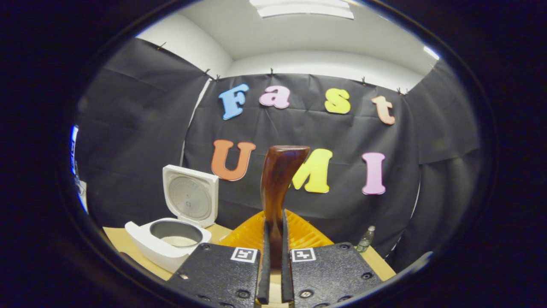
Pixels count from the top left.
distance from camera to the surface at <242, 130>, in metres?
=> approx. 0.916 m
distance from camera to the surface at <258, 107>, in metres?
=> approx. 0.936 m
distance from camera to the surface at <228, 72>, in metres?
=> approx. 1.633 m
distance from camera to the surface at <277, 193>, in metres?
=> approx. 0.089 m
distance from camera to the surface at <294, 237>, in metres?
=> approx. 0.080 m
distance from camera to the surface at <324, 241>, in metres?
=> approx. 0.072 m
